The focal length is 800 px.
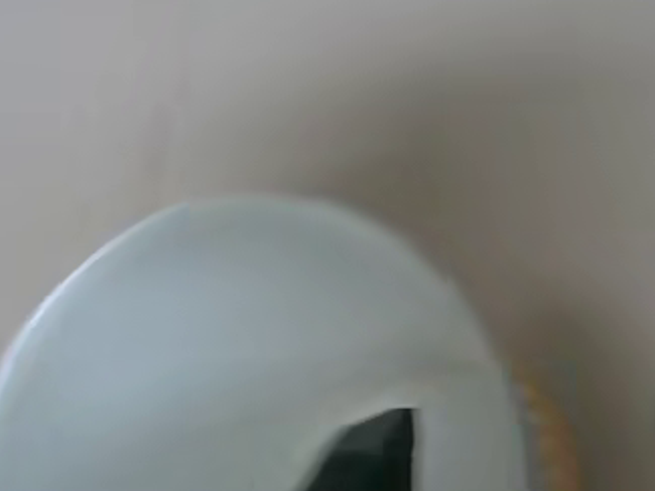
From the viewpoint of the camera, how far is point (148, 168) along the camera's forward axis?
22.9cm

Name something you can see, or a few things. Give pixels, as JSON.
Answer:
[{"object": "cup wall", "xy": [531, 489]}]

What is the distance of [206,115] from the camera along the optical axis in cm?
22.4

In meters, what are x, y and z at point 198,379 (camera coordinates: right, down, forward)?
(-0.019, 0.021, 0.124)

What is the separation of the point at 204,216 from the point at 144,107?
0.124m

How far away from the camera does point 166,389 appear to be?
0.124 m

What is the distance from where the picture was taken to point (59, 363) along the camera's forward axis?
0.417ft

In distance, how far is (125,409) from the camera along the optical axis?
124mm

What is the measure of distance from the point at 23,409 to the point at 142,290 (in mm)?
25

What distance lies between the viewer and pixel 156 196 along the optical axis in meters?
0.224

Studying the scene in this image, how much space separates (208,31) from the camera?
9.18 inches

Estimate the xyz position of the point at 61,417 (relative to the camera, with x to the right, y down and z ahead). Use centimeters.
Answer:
(-3.9, 2.6, 12.3)

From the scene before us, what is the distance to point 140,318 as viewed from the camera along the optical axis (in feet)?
0.411
